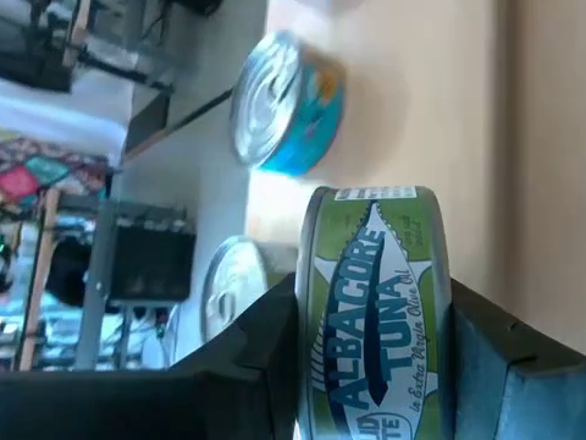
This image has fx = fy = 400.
The green-labelled tuna tin at (376, 304) sits 8.0 centimeters from the camera.
In the depth comparison of point (337, 334) and point (65, 265), the closer one is point (337, 334).
The estimated distance from the labelled side wall at (376, 256) to the green-labelled tuna tin at (376, 304) is 1.0 centimeters.
Of point (464, 77) and the labelled side wall at (376, 256), nearest the camera position is the labelled side wall at (376, 256).
Measured point to point, point (324, 257) and point (386, 197) are 2.0 centimeters apart.
From the lens, point (386, 197) is about 9.0 centimeters away.
